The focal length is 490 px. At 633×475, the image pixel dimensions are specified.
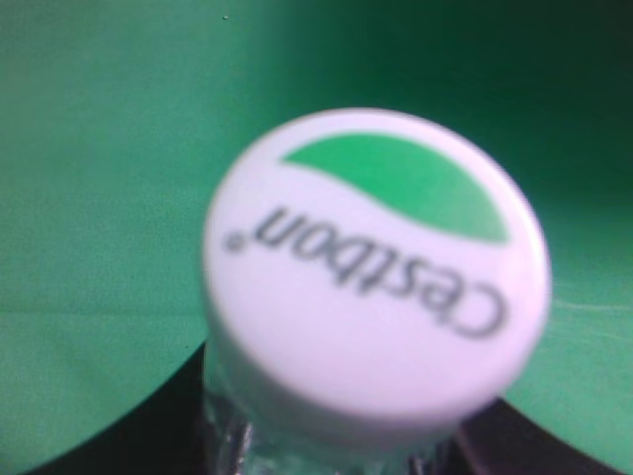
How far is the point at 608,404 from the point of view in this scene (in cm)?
21.4

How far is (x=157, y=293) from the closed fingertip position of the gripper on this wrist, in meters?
0.136

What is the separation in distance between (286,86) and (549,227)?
175mm

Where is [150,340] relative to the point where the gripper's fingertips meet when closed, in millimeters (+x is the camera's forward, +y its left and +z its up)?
(100, 77, -22)

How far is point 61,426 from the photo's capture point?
20.0 cm

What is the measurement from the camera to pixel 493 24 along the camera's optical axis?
0.350 m

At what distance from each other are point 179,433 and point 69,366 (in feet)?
0.566

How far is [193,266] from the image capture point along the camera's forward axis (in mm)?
241

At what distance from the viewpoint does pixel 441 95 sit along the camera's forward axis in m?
0.311

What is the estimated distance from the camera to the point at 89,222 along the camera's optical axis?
0.251m

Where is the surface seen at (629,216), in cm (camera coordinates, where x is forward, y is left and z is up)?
(26.8, -17.1, 0.3)

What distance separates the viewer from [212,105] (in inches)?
11.73

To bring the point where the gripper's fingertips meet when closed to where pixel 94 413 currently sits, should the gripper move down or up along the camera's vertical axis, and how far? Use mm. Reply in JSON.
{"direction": "down", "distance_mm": 48}

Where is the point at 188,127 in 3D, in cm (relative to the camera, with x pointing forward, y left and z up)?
(28.8, 7.5, 5.6)

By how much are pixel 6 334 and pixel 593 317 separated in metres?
0.272

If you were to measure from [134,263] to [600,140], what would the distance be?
0.276 metres

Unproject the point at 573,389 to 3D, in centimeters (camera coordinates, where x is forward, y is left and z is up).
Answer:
(21.7, -11.4, -7.4)

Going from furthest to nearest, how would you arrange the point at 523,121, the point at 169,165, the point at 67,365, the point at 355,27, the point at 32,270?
the point at 355,27 → the point at 523,121 → the point at 169,165 → the point at 32,270 → the point at 67,365

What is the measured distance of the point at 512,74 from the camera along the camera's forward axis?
0.324 m

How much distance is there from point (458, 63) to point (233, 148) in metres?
0.163

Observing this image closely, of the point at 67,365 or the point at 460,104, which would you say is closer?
the point at 67,365

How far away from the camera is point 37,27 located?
1.071ft

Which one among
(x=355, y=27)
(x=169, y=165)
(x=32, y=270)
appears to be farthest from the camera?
(x=355, y=27)

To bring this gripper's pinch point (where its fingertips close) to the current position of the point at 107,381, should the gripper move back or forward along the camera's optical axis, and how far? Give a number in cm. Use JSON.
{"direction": "forward", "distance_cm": 9.0}

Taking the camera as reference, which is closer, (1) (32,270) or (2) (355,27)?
(1) (32,270)

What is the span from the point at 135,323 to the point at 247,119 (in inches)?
5.31
